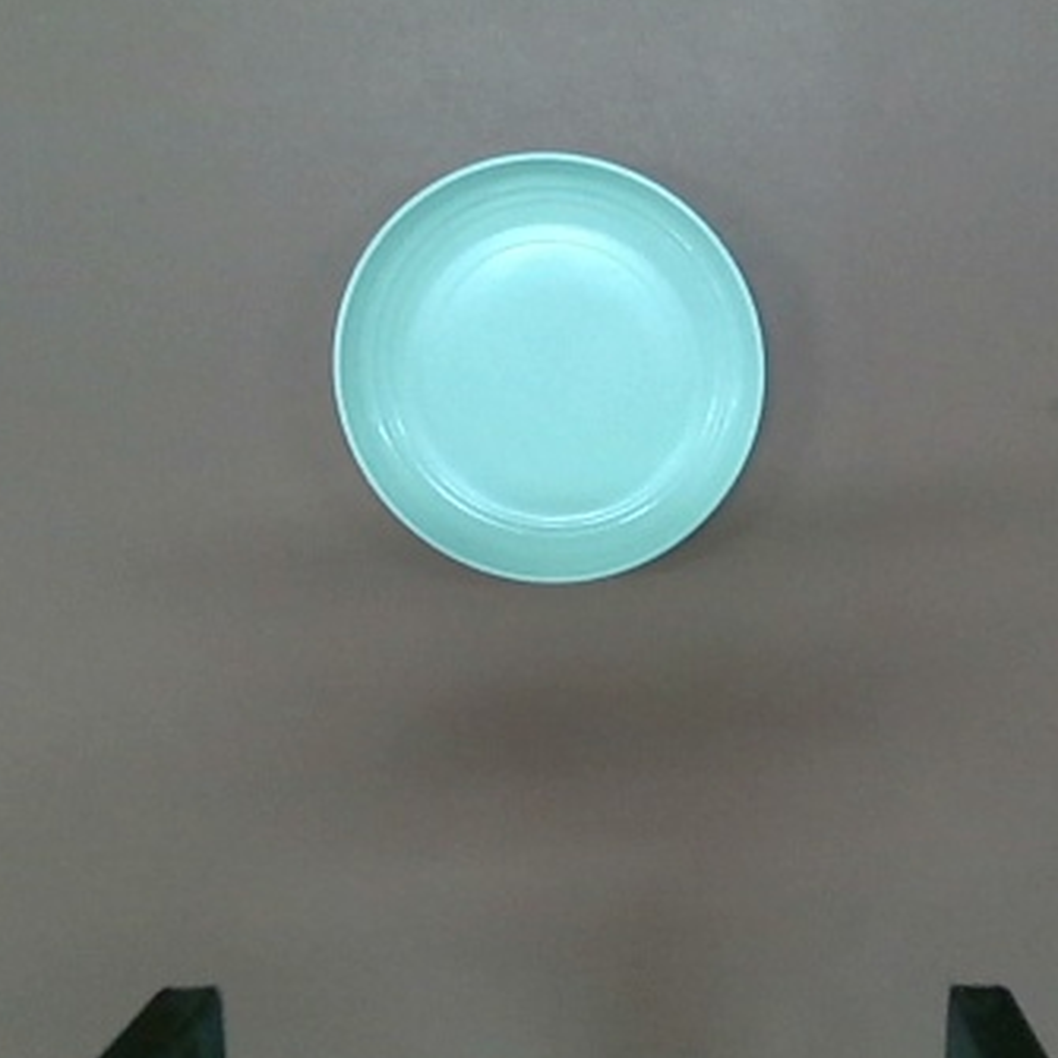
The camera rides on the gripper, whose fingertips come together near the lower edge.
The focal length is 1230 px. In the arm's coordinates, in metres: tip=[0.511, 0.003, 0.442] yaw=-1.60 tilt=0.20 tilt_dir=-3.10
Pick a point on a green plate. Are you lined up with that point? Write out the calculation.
Green plate: at (547, 333)
Going straight down, the gripper lands at: (630, 421)
Gap right in the image ≈ -0.038 m
Gap up in the image ≈ 0.042 m
Image right, in the arm's axes = (cos(yaw), sin(yaw)) = (cos(-1.60), sin(-1.60)) = (-0.029, -1.000)
Image up, in the arm's axes = (-sin(yaw), cos(yaw)) = (1.000, -0.029)
Move = gap right · image right + gap up · image up = -0.038 · (-0.029, -1.000) + 0.042 · (1.000, -0.029) = (0.043, 0.037) m
Target = tip + move = (0.511, 0.003) + (0.043, 0.037) = (0.554, 0.040) m
Length of the move = √(0.043² + 0.037²) = 0.057 m
Lined up (within 0.02 m)? 0.057 ≥ 0.02, so no
